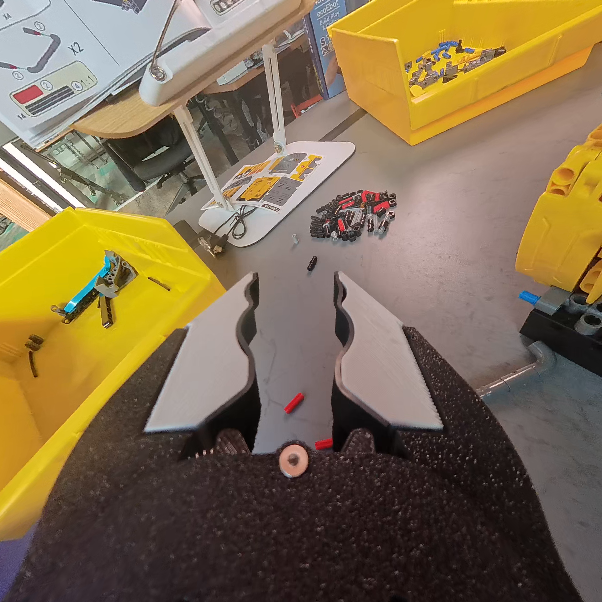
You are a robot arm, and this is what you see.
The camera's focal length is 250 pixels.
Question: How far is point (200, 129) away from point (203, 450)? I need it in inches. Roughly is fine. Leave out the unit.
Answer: 191

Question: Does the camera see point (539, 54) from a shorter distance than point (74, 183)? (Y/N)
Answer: Y

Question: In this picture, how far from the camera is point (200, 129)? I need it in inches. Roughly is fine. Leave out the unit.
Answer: 151

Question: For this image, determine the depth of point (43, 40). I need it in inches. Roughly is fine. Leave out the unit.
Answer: 7

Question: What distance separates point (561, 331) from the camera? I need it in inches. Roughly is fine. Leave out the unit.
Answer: 5

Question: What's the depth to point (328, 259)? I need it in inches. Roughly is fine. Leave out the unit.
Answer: 10

